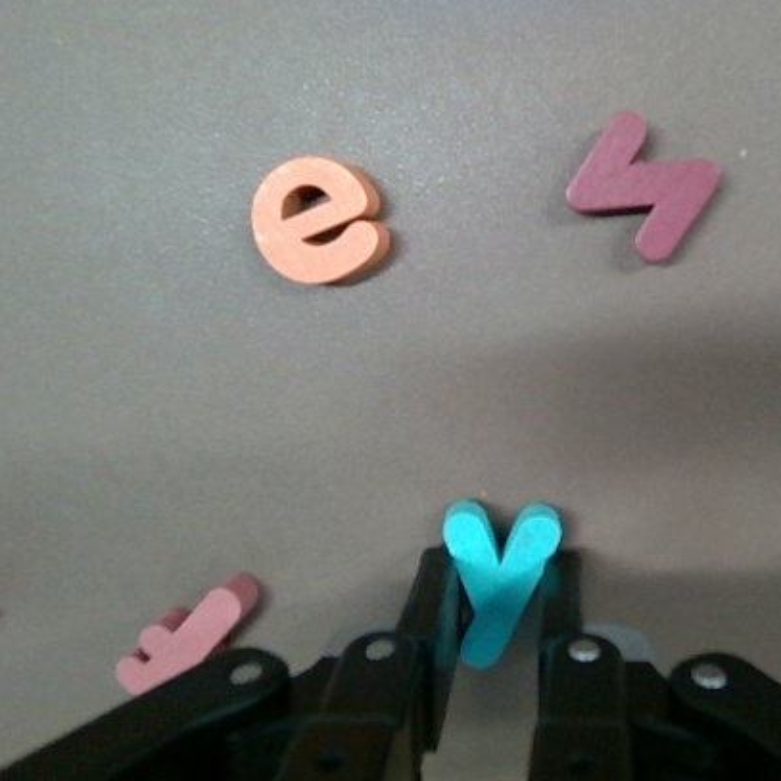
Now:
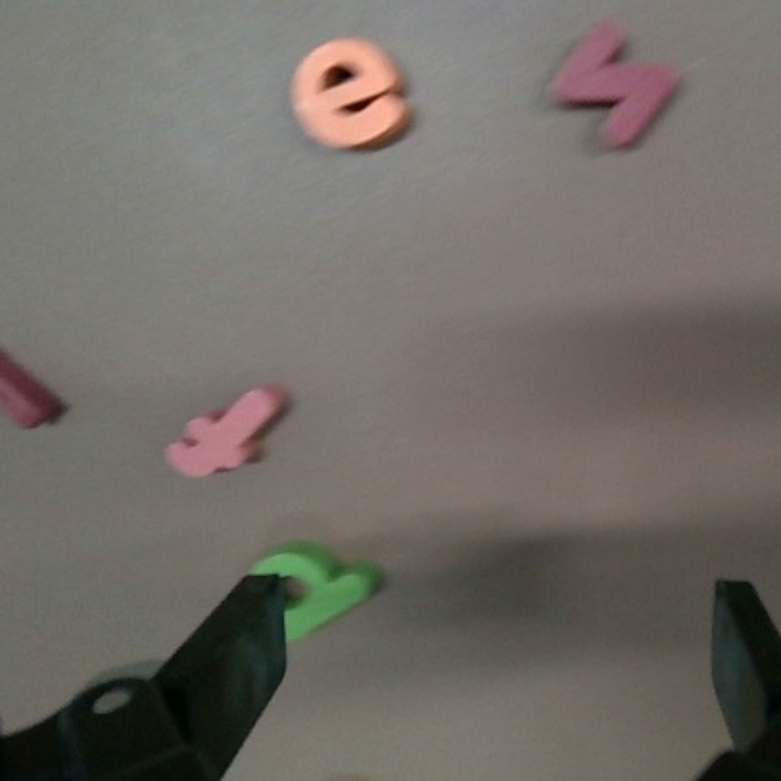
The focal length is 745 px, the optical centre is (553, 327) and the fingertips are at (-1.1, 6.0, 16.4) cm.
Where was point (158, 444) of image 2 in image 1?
[108, 657]
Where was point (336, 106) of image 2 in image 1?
[305, 235]
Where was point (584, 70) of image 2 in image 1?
[605, 171]
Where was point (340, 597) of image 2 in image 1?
out of view
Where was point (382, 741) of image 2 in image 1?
out of view
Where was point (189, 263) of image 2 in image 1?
[139, 430]
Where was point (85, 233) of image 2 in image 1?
[15, 401]
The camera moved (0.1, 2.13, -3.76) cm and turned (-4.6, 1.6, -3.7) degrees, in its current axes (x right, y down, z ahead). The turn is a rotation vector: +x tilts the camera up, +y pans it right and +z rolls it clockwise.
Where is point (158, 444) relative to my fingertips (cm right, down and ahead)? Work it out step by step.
Match in image 1: (108, 657)
Lens distortion: small
With the camera's turn undone = (108, 657) rotated by (4.6, -1.6, 3.7) degrees = (75, 564)
Shift in y = 564 − 444 = 120 px
Pixels from centre = 564 − 327 = 237 px
Depth = (focal length × move down − pixels from centre × move ahead) / shift = (745 × 2.13 − 237 × (-3.76)) / 120 = (1586.85 − (-891.12)) / 120 = 2477.97 / 120 = 20.6 cm
Right of the camera = (x − centre x) × depth / focal length = (158 − 553) × 20.6 / 745 = -10.9 cm
Down from the camera = (y − centre y) × depth / focal length = (444 − 327) × 20.6 / 745 = 3.2 cm
From the fingertips = (right, down, depth) − fingertips = (-10.9, 3.2, 20.6) − (-1.1, 6.0, 16.4) = (-9.8, -2.8, 4.2) cm
Between the fingers? no
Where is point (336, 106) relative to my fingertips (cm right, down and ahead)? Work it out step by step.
Match in image 1: (305, 235)
Lens distortion: small
With the camera's turn undone = (305, 235) rotated by (4.6, -1.6, 3.7) degrees = (287, 155)
Shift in x = 287 − 336 = -49 px
Pixels from centre = 287 − 553 = -266 px
Depth = (focal length × move right − pixels from centre × move ahead) / shift = (745 × 0.1 − (-266) × (-3.76)) / (-49) = (74.5 − 1000.16) / (-49) = -925.66 / (-49) = 18.9 cm
Right of the camera = (x − centre x) × depth / focal length = (336 − 553) × 18.9 / 745 = -5.5 cm
Down from the camera = (y − centre y) × depth / focal length = (106 − 327) × 18.9 / 745 = -5.6 cm
From the fingertips = (right, down, depth) − fingertips = (-5.5, -5.6, 18.9) − (-1.1, 6.0, 16.4) = (-4.4, -11.6, 2.5) cm
Between the fingers? no
